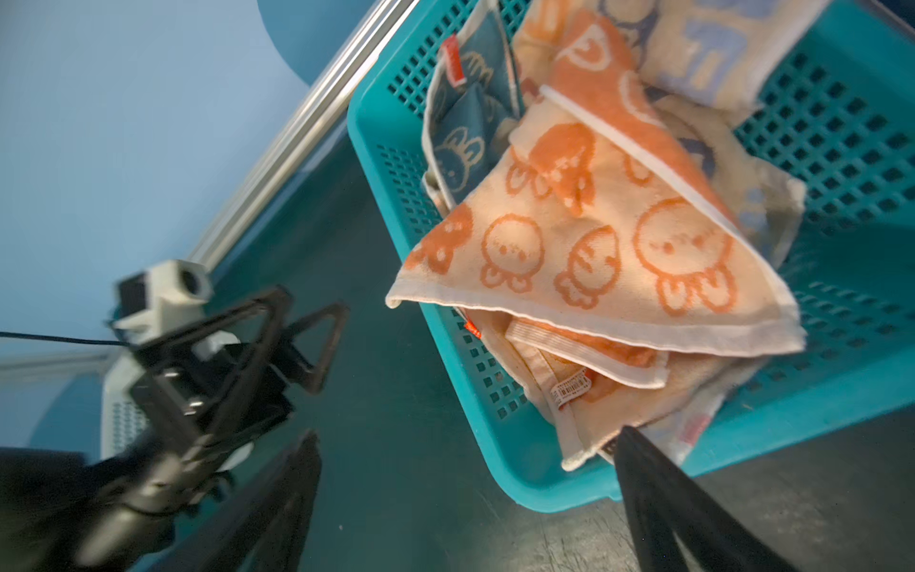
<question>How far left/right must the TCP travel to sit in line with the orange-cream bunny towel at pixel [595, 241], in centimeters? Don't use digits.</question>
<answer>ten centimetres right</answer>
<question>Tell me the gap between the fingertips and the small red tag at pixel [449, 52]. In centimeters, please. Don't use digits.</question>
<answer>twenty-seven centimetres</answer>
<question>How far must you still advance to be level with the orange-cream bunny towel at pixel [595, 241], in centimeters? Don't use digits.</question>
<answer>fourteen centimetres</answer>
